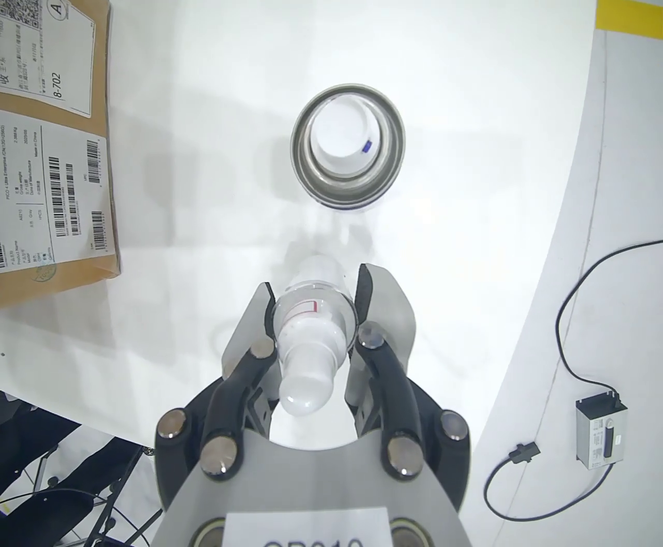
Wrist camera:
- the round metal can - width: 1.7 in.
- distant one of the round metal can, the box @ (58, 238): The box.
